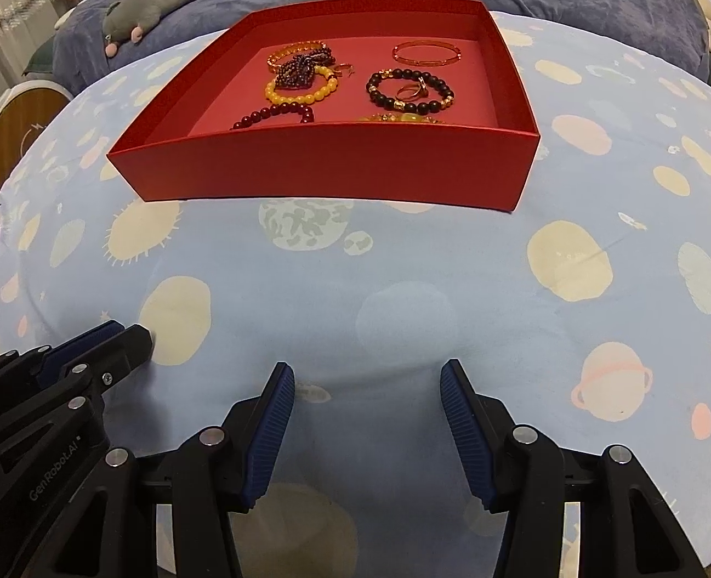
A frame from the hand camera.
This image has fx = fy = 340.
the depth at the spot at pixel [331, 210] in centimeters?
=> 17.1 cm
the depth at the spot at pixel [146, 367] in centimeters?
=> 14.4 cm
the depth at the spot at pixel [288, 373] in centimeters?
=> 11.9 cm
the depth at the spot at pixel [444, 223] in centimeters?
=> 15.9 cm
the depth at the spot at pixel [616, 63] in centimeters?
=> 24.2 cm
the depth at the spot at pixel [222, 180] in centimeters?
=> 17.3 cm
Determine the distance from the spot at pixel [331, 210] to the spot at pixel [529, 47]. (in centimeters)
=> 29.6 cm
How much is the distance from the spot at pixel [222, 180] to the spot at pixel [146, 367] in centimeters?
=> 10.8 cm
